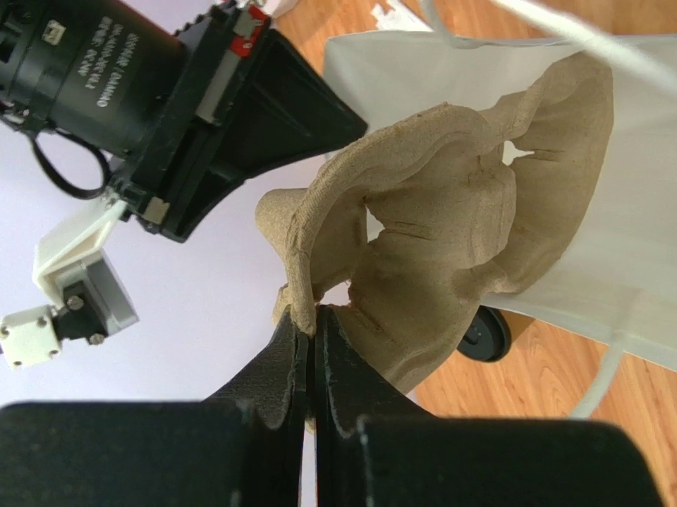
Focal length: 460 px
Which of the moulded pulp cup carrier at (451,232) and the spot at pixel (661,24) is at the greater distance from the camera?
the spot at pixel (661,24)
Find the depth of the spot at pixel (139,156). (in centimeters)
17.2 cm
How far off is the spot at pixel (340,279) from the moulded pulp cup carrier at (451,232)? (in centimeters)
4.2 cm
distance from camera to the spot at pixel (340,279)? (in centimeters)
16.3 cm
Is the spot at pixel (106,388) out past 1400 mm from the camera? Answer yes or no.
no
